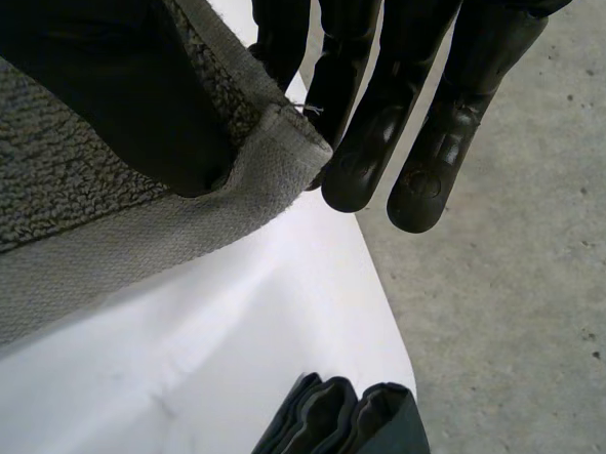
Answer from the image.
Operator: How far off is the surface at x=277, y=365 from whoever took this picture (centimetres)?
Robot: about 26.4 cm
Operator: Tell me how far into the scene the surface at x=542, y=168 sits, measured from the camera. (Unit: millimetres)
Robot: about 447 mm
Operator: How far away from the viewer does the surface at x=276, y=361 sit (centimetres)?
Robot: about 26.5 cm
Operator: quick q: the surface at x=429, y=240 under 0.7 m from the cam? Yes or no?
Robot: yes
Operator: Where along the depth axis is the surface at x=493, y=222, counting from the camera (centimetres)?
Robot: about 47.8 cm
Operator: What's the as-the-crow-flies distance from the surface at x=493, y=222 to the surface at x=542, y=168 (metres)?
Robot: about 0.078 m
